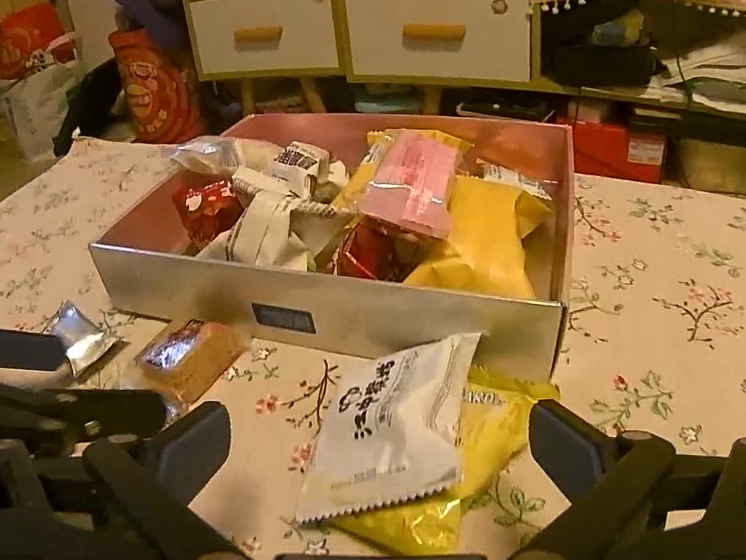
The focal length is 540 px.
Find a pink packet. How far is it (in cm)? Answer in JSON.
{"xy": [409, 189], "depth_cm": 23.5}
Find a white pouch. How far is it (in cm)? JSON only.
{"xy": [384, 446], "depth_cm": 16.9}
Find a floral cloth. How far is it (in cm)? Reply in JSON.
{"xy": [720, 321], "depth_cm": 24.9}
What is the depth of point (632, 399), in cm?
21.9
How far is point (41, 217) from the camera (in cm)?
43.0
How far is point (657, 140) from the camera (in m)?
0.93
